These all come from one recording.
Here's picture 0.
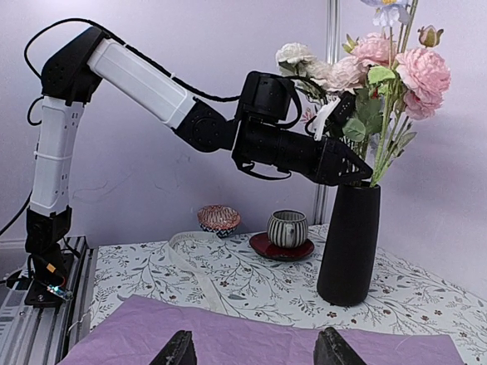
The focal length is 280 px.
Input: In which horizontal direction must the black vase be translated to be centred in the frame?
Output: Left.
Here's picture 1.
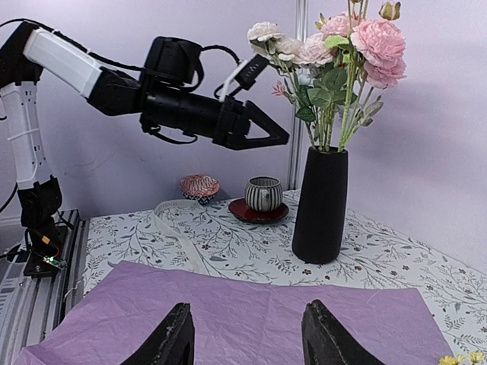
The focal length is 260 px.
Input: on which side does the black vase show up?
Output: Right.
